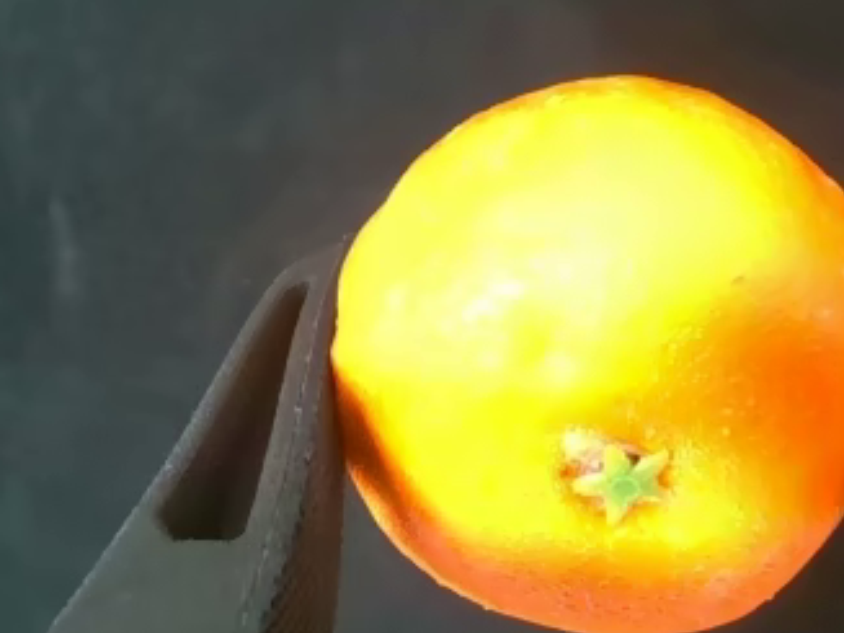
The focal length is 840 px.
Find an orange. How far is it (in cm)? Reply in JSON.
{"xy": [615, 334], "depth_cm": 9.0}
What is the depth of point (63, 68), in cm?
18.9
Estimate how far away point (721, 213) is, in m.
0.09
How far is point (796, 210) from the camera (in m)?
0.10
